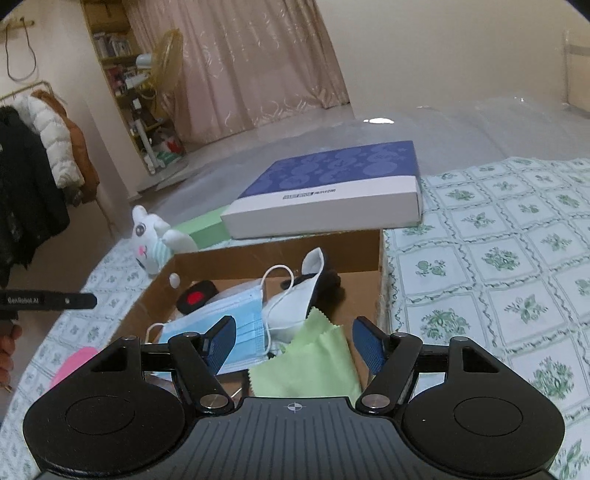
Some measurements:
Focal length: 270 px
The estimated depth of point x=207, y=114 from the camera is 193.3 cm.
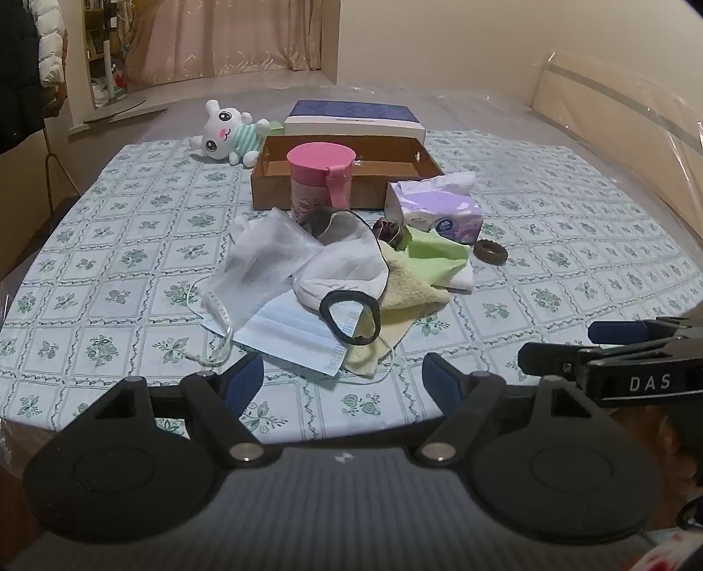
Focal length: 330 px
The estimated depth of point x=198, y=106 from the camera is 112.0 cm.
